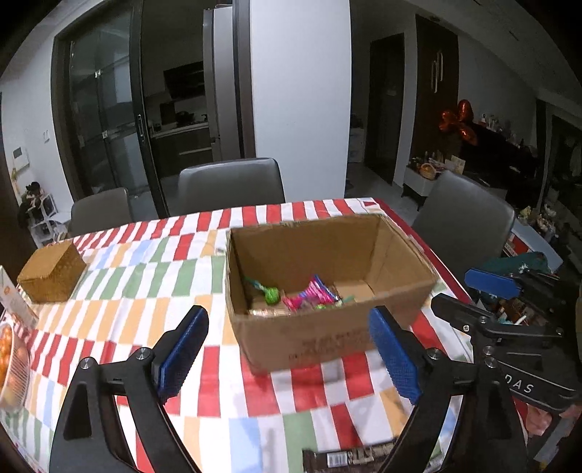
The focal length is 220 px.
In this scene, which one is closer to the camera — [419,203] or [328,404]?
[328,404]

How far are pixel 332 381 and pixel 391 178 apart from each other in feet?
9.69

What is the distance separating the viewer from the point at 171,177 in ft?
10.06

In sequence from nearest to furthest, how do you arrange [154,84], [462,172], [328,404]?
[328,404]
[462,172]
[154,84]

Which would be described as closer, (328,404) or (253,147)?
(328,404)

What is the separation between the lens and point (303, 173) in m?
1.41

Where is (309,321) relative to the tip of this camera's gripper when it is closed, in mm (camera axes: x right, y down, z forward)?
(19, 33, 68)

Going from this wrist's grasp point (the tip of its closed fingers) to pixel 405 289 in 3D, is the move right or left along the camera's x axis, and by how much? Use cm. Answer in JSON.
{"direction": "right", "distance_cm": 11.8}

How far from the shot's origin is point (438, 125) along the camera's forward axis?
185.2cm

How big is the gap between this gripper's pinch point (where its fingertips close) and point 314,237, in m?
0.20

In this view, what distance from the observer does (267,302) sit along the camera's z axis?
358mm

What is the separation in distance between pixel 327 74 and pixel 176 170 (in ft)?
9.22

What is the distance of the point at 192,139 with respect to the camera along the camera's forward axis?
9.134 ft

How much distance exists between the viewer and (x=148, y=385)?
0.05m

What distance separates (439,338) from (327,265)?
0.24m

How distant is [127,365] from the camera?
0.06 m

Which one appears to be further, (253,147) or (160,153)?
(160,153)

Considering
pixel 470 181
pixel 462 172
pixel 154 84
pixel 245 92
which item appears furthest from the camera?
pixel 154 84

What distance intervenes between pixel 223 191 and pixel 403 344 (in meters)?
0.74

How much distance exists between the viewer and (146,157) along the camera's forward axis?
4.017ft

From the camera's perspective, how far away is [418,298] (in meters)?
0.22

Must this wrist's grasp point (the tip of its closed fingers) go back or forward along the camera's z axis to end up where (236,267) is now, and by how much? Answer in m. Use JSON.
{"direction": "forward", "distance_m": 0.177}

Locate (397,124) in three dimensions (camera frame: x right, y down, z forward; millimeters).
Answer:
(1360, -1543, 2259)

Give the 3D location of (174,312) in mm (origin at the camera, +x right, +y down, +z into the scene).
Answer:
(-208, 118, 360)

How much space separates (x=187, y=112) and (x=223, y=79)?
2.24 metres

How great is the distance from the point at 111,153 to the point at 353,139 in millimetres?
3219

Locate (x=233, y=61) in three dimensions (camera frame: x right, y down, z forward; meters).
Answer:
(-0.328, -1.117, 0.965)
